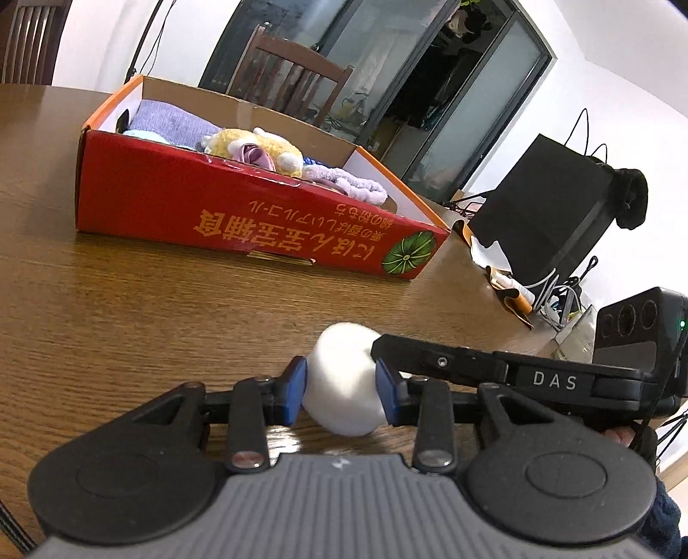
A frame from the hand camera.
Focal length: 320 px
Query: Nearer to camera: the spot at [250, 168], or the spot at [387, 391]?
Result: the spot at [387, 391]
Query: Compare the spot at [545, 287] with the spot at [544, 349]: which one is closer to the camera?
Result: the spot at [544, 349]
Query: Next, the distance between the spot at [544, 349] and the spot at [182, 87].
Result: roughly 62.8cm
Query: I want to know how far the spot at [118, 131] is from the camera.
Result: roughly 19.6cm
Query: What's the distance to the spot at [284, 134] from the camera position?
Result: roughly 38.9cm
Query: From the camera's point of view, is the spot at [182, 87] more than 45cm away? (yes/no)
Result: no
